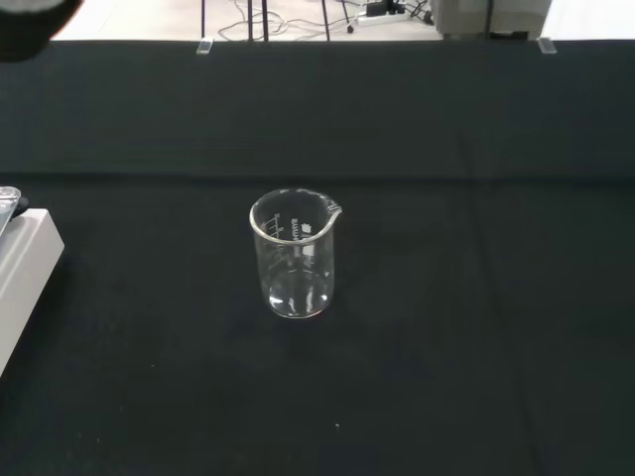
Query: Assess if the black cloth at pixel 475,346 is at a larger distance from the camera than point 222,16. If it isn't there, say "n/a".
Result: No
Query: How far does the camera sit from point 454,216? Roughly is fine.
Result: 0.62 metres from the camera.
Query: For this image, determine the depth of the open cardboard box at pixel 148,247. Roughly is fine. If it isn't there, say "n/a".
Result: n/a
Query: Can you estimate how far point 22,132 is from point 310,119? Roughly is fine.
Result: It comes to 0.35 metres.
